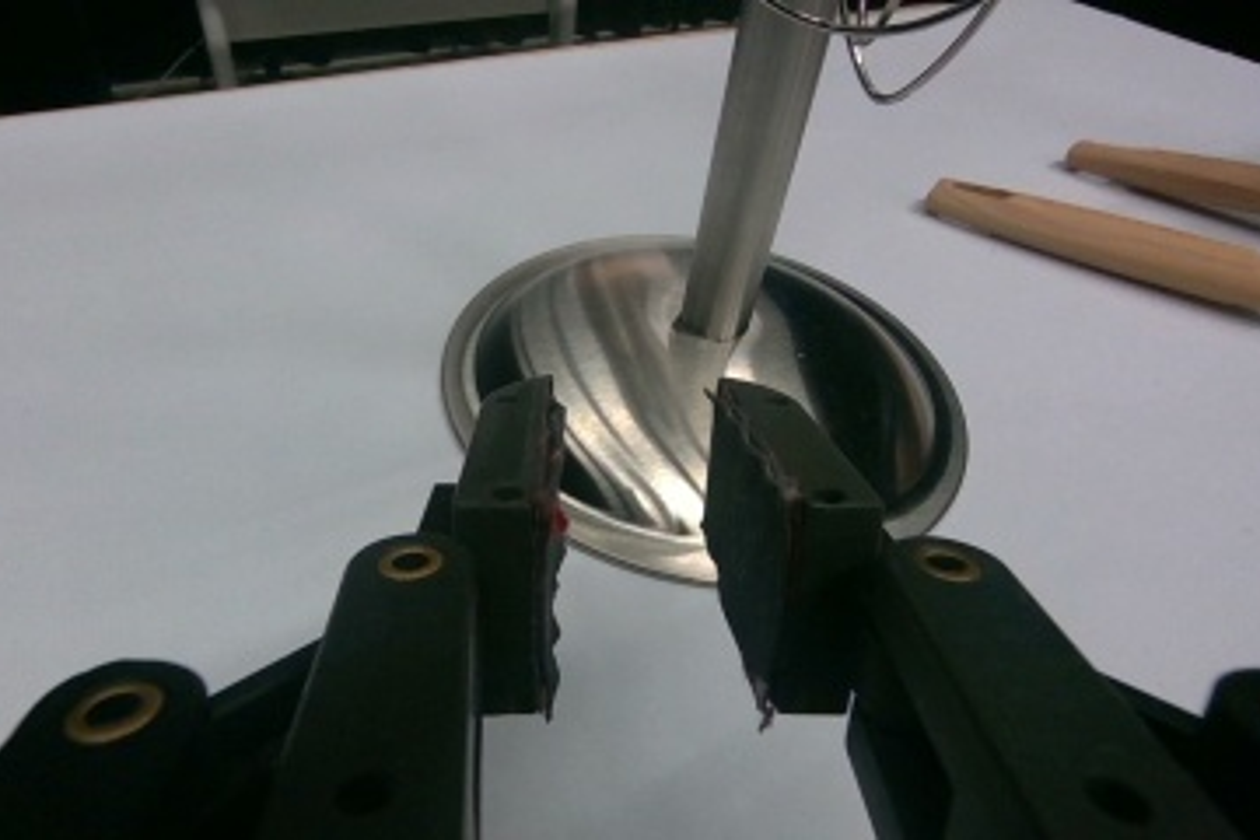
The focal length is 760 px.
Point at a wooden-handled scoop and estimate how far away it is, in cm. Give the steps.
Position in the image: (1188, 264)
Endpoints: (1109, 271), (1123, 217)
Apparent size = sqrt((1123 - 1109)^2 + (271 - 217)^2) = 56 px
Real size ≈ 2.0 cm
Distance = focal length * real size / apparent size = 760 * 2.0 / 56 = 27.1 cm
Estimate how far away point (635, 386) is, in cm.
20.9
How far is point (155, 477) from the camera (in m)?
0.183
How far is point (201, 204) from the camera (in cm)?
27.7
